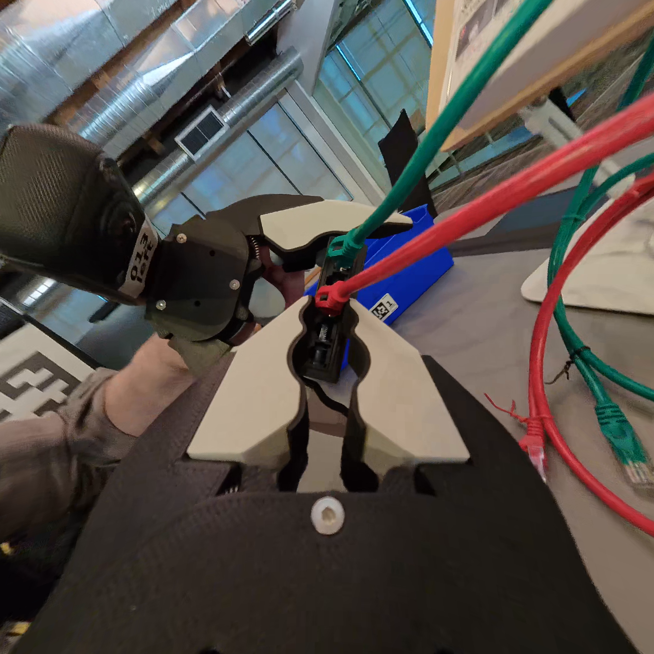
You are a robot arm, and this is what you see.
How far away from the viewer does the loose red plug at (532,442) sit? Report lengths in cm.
16.3cm.

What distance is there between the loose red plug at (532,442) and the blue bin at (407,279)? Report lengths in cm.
28.8cm.

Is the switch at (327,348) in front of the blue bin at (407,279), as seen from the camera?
Yes.

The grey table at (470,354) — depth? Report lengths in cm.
26.7cm.

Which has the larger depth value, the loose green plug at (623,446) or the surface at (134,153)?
The surface at (134,153).

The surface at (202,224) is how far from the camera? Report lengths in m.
0.159m.

